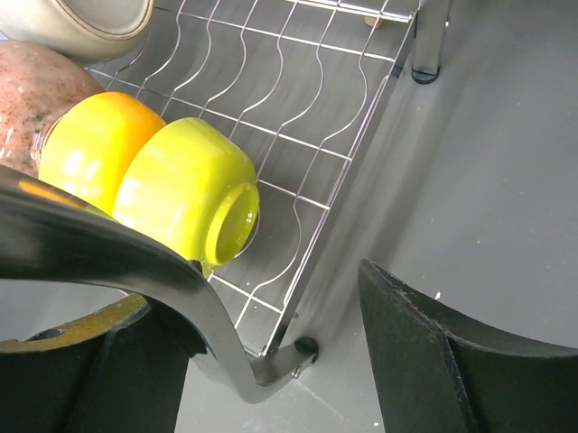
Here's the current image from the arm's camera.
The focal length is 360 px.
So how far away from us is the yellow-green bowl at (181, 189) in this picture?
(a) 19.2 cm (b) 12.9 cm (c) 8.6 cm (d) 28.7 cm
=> a
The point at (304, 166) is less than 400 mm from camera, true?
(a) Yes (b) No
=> a
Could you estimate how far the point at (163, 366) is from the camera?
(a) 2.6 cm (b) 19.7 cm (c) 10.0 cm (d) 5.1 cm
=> c
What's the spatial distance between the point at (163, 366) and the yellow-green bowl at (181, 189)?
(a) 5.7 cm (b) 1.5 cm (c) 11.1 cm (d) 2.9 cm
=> c
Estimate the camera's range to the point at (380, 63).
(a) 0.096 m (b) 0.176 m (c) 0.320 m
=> c
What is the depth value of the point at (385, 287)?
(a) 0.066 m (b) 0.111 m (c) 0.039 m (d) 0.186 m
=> b
